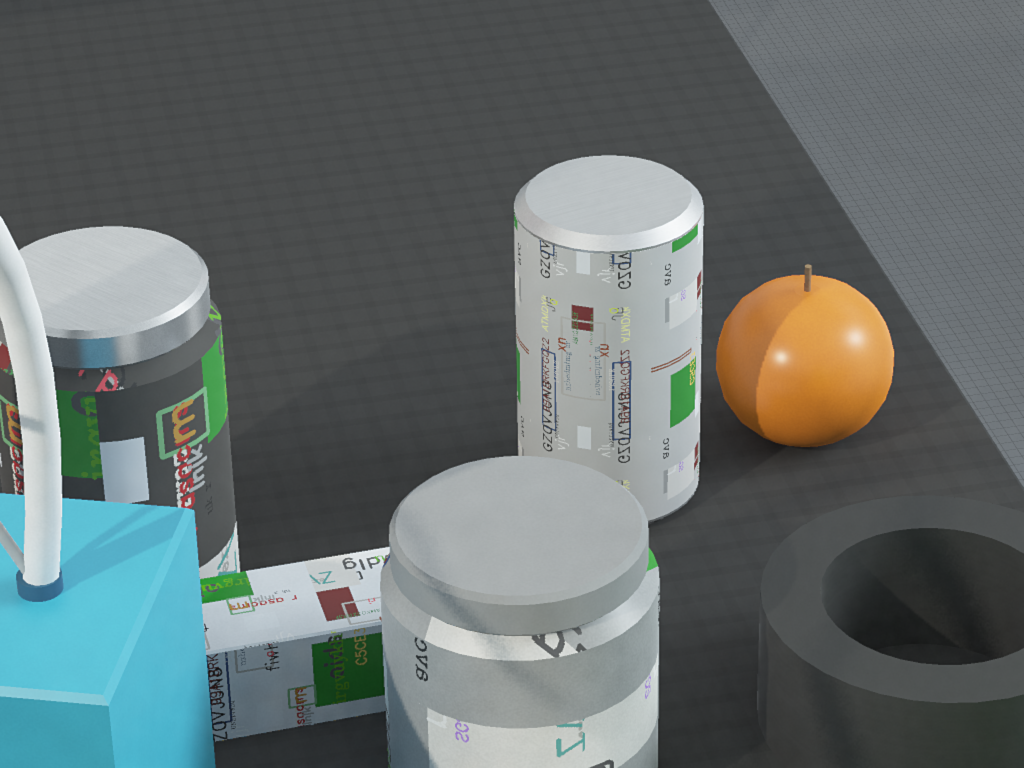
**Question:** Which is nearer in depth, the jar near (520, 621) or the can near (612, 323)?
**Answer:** jar

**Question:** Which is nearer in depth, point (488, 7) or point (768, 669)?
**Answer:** point (768, 669)

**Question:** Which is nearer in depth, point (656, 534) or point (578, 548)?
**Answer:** point (578, 548)

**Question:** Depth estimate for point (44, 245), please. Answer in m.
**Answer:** 1.078

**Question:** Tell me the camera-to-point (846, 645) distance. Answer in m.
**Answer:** 1.020

